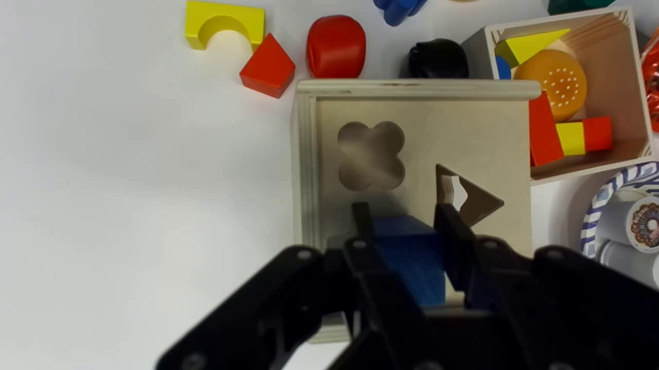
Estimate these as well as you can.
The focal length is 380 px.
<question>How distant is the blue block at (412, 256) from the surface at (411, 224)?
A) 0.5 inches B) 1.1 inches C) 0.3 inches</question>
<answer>B) 1.1 inches</answer>
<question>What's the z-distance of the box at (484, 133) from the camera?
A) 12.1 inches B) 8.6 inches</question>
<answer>B) 8.6 inches</answer>
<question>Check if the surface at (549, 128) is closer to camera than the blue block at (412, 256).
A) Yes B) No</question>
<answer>B) No</answer>
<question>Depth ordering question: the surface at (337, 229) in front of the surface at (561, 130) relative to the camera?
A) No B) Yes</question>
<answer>B) Yes</answer>
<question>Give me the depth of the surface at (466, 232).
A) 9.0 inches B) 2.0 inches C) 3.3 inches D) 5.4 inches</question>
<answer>D) 5.4 inches</answer>
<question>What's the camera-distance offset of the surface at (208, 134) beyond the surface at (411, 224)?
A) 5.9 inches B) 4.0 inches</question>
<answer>A) 5.9 inches</answer>
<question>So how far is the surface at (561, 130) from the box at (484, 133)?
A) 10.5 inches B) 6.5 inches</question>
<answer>B) 6.5 inches</answer>
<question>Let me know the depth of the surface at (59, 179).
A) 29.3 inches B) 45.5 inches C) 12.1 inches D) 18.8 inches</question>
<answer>C) 12.1 inches</answer>
